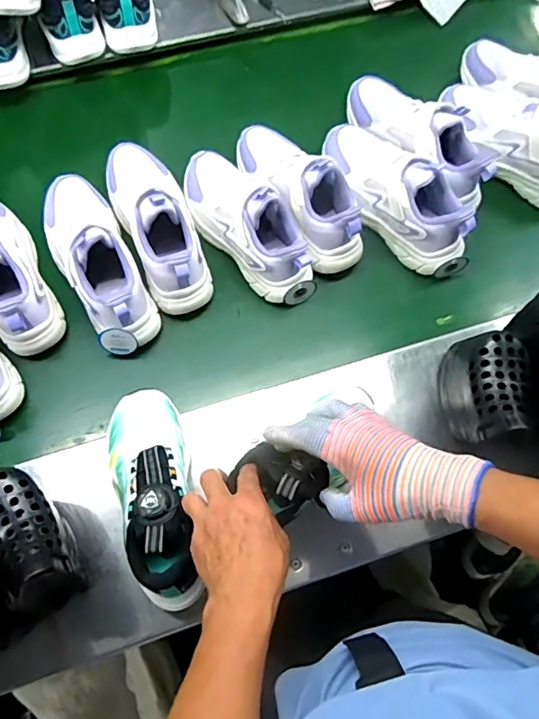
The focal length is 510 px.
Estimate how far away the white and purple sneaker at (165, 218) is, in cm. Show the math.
Edges: (121, 142), (196, 311)
Physical size across the line of sight ≈ 24.4 cm
Apparent size = sqrt((196 - 121)^2 + (311 - 142)^2) = 185 px
Distance = focal length * physical size / apparent size = 510 * 24.4 / 185 = 67.3 cm
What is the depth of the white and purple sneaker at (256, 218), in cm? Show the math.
Edges: (190, 159), (314, 291)
Physical size across the line of sight ≈ 24.2 cm
Apparent size = sqrt((314 - 190)^2 + (291 - 159)^2) = 181 px
Distance = focal length * physical size / apparent size = 510 * 24.2 / 181 = 68.2 cm
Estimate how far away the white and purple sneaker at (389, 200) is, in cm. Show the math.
Edges: (334, 126), (465, 264)
Physical size across the line of sight ≈ 26.3 cm
Apparent size = sqrt((465 - 334)^2 + (264 - 126)^2) = 190 px
Distance = focal length * physical size / apparent size = 510 * 26.3 / 190 = 70.6 cm
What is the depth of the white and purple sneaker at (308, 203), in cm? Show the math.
Edges: (250, 125), (354, 266)
Physical size across the line of sight ≈ 23.5 cm
Apparent size = sqrt((354 - 250)^2 + (266 - 125)^2) = 175 px
Distance = focal length * physical size / apparent size = 510 * 23.5 / 175 = 68.5 cm
